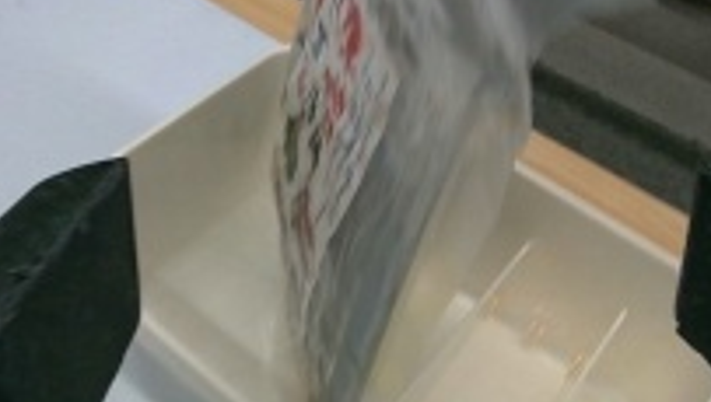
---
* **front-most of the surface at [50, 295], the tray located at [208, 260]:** surface at [50, 295]
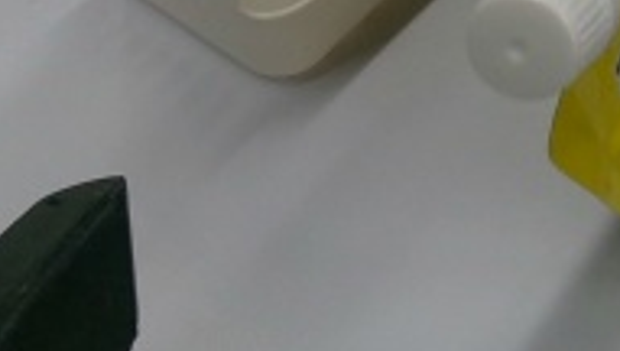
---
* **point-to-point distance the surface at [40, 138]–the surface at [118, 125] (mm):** 36
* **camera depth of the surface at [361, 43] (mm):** 320
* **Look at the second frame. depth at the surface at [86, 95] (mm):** 325
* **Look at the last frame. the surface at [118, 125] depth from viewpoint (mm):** 314
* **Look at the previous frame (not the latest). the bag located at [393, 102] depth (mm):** 200
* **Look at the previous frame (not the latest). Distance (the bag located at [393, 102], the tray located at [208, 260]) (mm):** 207
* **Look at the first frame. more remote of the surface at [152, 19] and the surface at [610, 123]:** surface at [610, 123]
